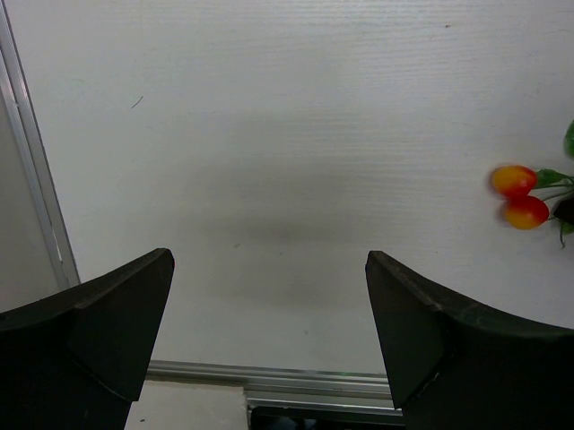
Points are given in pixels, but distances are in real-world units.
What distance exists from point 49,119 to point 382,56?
0.834 feet

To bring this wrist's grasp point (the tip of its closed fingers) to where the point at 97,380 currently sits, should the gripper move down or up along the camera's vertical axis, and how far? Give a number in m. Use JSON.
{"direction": "down", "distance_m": 0.026}

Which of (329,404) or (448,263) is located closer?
(448,263)

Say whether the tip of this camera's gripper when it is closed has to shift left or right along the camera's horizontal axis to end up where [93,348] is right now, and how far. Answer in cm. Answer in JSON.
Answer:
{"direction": "left", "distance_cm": 4.3}

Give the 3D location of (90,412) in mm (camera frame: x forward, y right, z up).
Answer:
(89, -49, -50)

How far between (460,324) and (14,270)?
15.38 inches

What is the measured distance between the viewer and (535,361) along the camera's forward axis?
5.0 centimetres

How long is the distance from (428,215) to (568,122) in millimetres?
108

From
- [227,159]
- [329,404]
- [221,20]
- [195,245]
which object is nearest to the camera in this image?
[221,20]

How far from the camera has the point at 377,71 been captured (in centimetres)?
23.6

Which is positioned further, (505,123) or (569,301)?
(569,301)

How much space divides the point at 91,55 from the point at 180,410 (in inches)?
13.48

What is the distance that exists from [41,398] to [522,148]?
29.2cm

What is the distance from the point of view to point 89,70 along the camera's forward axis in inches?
10.09

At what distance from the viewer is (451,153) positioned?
0.823 ft

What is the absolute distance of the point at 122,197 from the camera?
0.293 m

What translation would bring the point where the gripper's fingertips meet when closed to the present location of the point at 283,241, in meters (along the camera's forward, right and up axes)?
(0.142, 0.008, -0.002)

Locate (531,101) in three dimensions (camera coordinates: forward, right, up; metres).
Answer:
(0.233, 0.168, 0.078)

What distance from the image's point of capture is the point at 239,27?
235 millimetres

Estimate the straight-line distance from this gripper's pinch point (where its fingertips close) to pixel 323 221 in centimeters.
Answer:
13.8

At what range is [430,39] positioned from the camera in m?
0.226

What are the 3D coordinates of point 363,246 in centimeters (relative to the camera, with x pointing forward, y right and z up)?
(28.5, 6.8, -2.3)

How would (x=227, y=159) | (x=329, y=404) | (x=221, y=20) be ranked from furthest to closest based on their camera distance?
(x=329, y=404), (x=227, y=159), (x=221, y=20)

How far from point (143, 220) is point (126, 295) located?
8.02 inches

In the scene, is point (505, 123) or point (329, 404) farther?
point (329, 404)

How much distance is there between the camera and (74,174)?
0.289 metres

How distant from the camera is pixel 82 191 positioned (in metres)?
0.295
